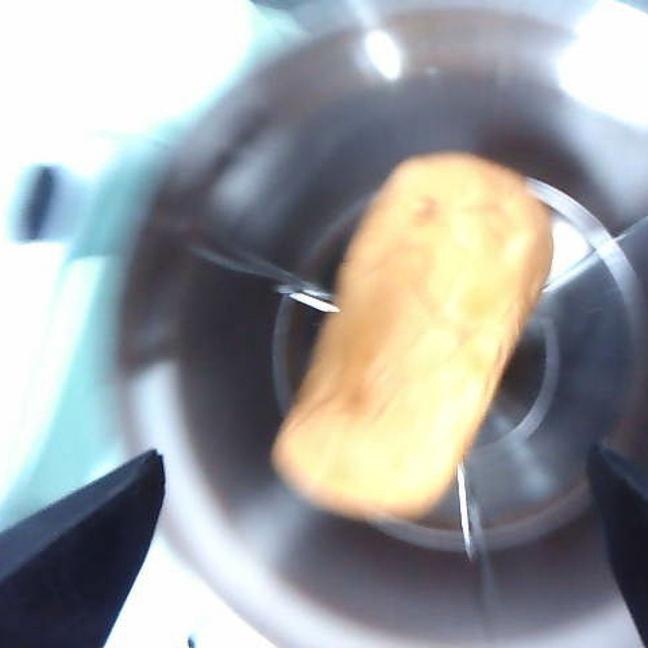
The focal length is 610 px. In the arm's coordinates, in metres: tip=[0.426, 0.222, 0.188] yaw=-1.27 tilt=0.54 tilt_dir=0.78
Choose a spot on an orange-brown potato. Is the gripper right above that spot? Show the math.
Orange-brown potato: at (412, 390)
Going straight down, the gripper lands at: (391, 462)
Offset right in the image ≈ 0.005 m
Offset up in the image ≈ 0.015 m
Image right, in the arm's axes = (cos(yaw), sin(yaw)) = (cos(-1.27), sin(-1.27)) = (0.296, -0.955)
Image up, in the arm's axes = (-sin(yaw), cos(yaw)) = (0.955, 0.296)
Move = offset right × image right + offset up × image up = 0.005 × (0.296, -0.955) + 0.015 × (0.955, 0.296) = (0.016, 0.000) m
Target = tip + move = (0.426, 0.222) + (0.016, 0.000) = (0.442, 0.222) m
Distance to move = √(0.016² + 0.000²) = 0.016 m
Lined up (within 0.02 m)? 0.016 < 0.02, so yes
